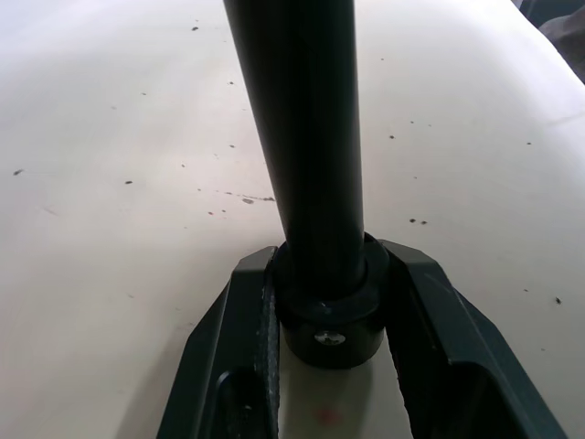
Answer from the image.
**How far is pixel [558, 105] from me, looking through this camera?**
Relative to the camera, pixel [558, 105] sits at a depth of 19.1 cm.

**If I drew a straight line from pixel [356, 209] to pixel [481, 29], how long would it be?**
The Euclidean distance from pixel [356, 209] to pixel [481, 29] measures 25.8 cm.

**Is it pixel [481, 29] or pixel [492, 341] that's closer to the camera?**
Of pixel [492, 341] and pixel [481, 29], the one nearer the lens is pixel [492, 341].

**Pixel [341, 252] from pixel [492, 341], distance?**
A string stretched from pixel [341, 252] to pixel [492, 341] would measure 3.0 cm.

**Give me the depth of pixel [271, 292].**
Seen from the camera, pixel [271, 292] lies at a depth of 7.6 cm.

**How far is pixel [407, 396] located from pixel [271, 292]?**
Pixel [407, 396] and pixel [271, 292] are 3.5 cm apart.

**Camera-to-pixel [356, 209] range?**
Seen from the camera, pixel [356, 209] lies at a depth of 6.9 cm.

